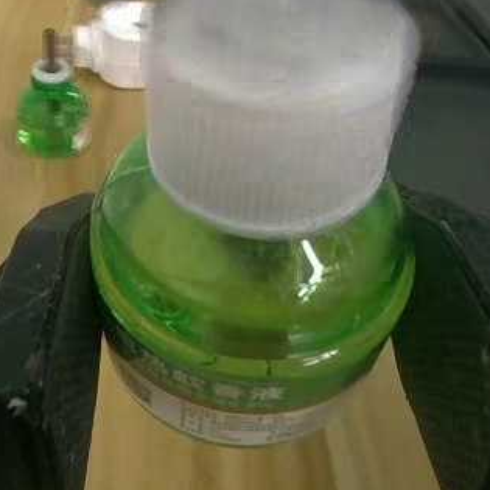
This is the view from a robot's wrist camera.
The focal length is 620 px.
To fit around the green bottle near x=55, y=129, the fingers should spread 3.5cm.
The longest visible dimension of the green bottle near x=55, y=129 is 7.4cm.
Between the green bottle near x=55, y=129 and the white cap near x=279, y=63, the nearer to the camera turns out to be the white cap.
